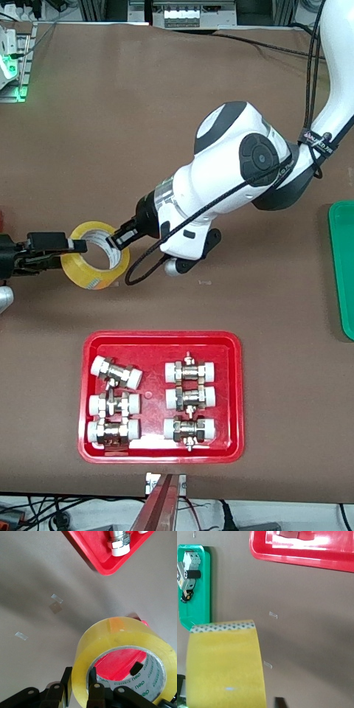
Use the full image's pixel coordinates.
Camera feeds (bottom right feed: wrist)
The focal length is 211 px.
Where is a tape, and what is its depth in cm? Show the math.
Location: (225, 683)
Opposite edges: (186, 694), (264, 688)
Apparent size = √((264 − 186)² + (694 − 688)²) = 78 px
Real size ≈ 5.4 cm
Distance from the camera = focal length × real size ÷ apparent size = 211 × 5.4 ÷ 78 = 14.6 cm
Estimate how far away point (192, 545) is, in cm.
72.7
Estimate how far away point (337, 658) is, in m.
0.364
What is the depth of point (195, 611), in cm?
84.7
